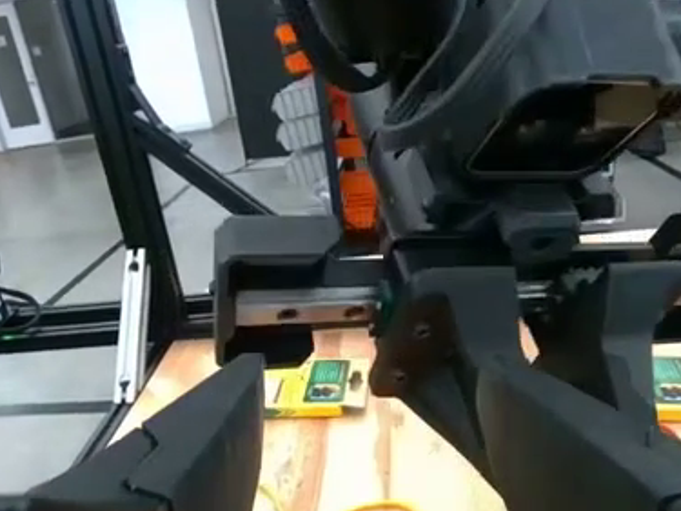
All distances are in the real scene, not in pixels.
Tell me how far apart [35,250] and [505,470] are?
3.64m

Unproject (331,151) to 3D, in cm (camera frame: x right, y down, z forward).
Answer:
(-4.4, -46.0, 263.4)

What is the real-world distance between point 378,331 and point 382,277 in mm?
16

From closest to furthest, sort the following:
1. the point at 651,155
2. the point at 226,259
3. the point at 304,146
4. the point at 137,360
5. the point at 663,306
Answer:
1. the point at 226,259
2. the point at 663,306
3. the point at 137,360
4. the point at 304,146
5. the point at 651,155

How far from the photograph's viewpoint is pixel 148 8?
4437mm

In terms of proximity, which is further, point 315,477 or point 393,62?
point 315,477

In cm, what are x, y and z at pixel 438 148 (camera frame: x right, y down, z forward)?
(2.8, -3.1, 17.4)

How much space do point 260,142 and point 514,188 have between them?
4.09 m

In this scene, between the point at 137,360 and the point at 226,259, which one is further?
the point at 137,360

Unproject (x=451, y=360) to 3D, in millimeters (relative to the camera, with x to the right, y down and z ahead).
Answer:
(31, 30, 168)

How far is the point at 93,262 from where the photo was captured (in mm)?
3060

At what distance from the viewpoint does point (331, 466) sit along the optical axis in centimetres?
41.6

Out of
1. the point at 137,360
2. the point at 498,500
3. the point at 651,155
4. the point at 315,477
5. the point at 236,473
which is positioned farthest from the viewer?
the point at 651,155

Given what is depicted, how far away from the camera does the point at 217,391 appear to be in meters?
0.08

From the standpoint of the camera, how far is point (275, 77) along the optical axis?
3.84 m

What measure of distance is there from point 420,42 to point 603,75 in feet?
0.23

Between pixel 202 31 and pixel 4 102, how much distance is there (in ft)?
5.86

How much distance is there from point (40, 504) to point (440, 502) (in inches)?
14.78

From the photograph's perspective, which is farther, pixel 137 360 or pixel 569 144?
pixel 137 360

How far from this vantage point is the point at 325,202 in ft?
8.96

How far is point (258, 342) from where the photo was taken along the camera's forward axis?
7.00 inches

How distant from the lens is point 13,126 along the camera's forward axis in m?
4.82

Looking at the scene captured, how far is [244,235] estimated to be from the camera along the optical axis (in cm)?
15.3
